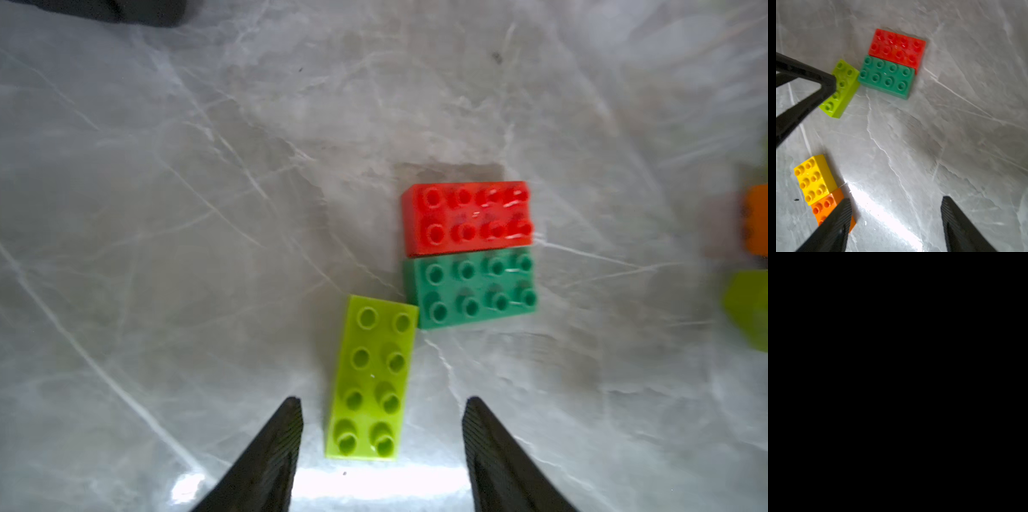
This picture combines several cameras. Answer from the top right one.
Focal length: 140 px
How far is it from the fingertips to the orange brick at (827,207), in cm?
About 11.3 cm straight-line.

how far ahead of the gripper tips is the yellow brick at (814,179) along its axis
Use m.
Roughly 0.065 m ahead of the tips.

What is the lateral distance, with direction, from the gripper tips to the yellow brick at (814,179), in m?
For the yellow brick at (814,179): 0.098 m to the left.

